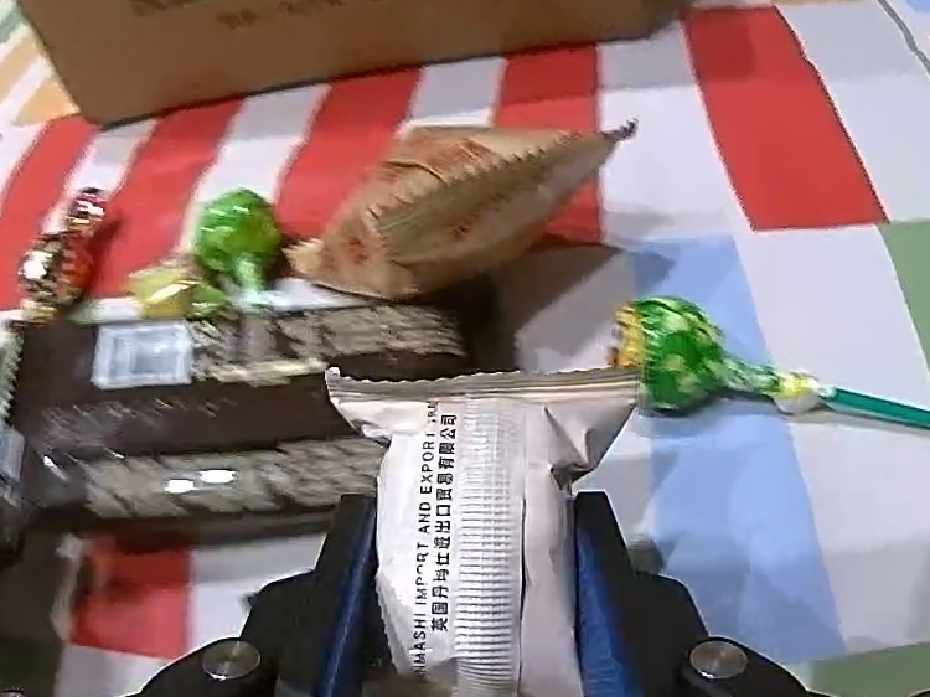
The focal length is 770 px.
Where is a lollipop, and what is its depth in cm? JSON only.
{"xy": [236, 242], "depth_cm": 20.7}
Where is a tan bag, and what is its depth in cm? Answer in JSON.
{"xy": [456, 202], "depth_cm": 16.2}
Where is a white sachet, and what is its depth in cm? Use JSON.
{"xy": [484, 454], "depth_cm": 10.8}
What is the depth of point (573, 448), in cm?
11.6
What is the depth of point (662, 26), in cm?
26.0
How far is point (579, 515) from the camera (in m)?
0.110
